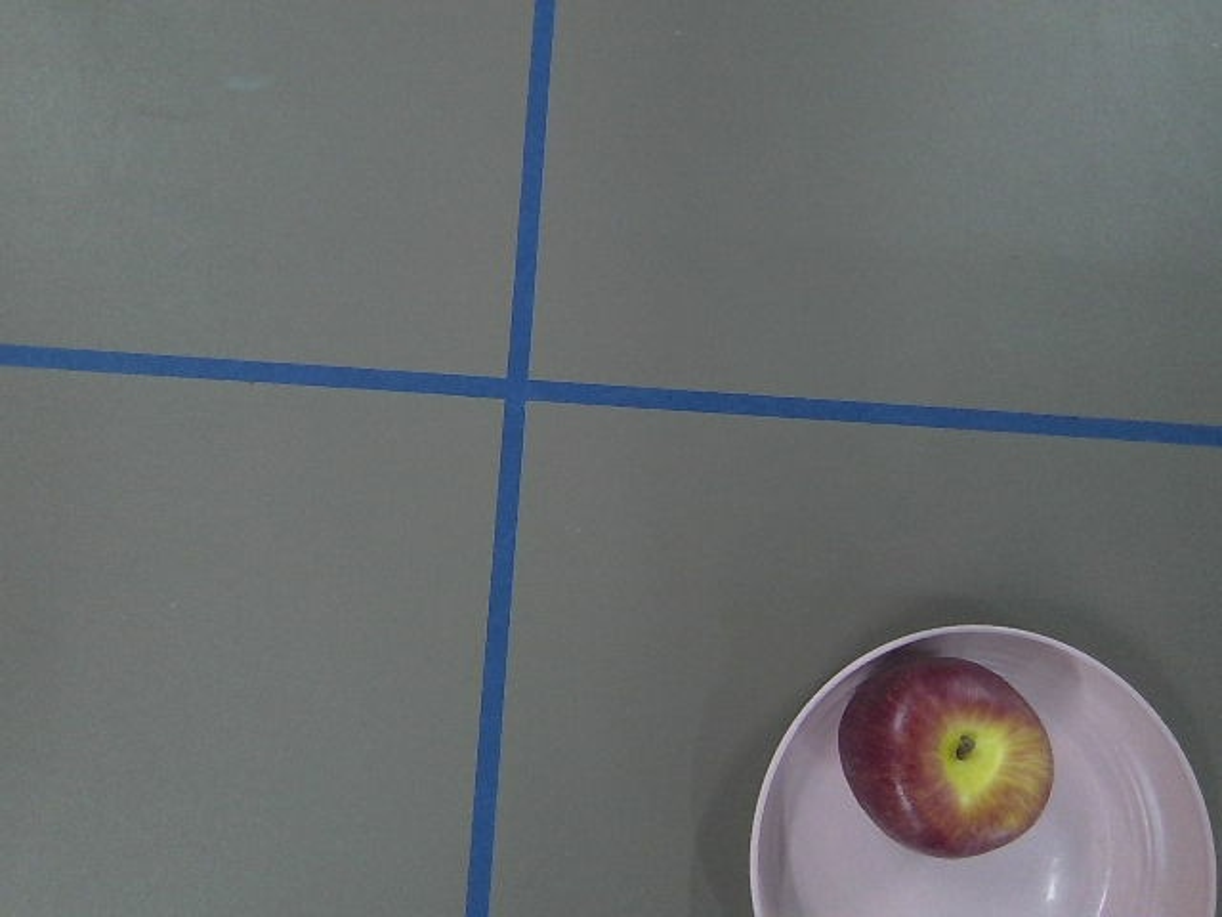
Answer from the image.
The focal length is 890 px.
What are the coordinates, in mm, of the apple in a camera-centered frame with axes x right, y up, z backward? (127, -108, -338)
